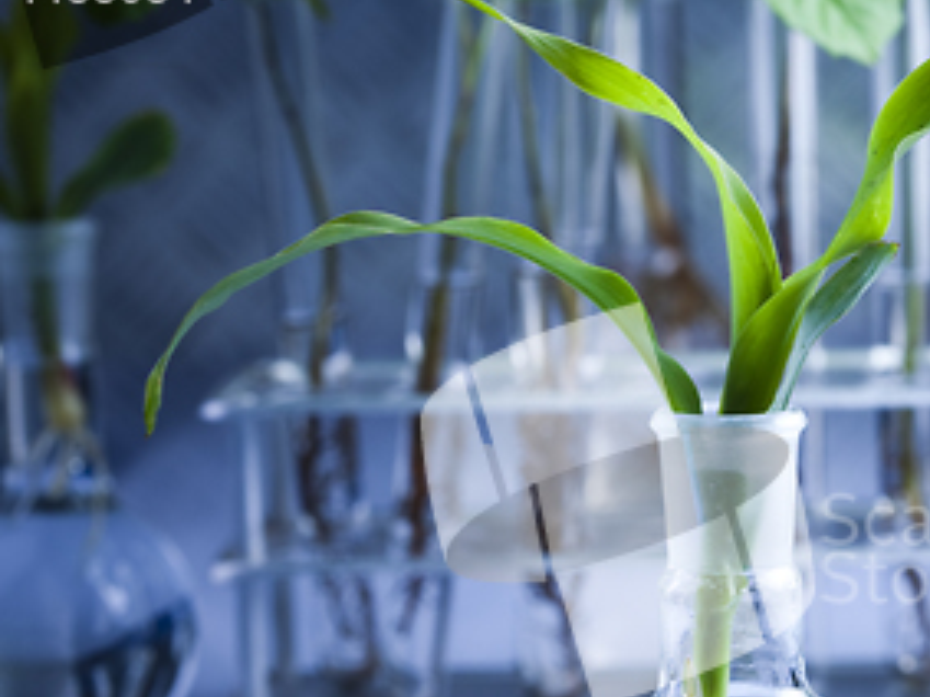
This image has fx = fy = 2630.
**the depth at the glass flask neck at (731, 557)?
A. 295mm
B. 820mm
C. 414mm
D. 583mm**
D. 583mm

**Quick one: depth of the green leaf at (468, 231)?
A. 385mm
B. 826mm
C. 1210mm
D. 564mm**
D. 564mm

